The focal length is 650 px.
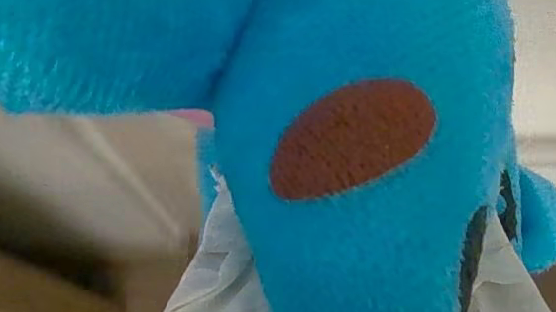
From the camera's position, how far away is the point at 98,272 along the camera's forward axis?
823 mm

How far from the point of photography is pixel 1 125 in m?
0.428

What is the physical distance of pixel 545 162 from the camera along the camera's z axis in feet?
2.531

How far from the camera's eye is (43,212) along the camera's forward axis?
62.3 cm

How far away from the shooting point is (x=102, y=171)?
1.767 ft

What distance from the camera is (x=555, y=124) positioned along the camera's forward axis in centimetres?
78.2

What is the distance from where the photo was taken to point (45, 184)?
1.815 ft
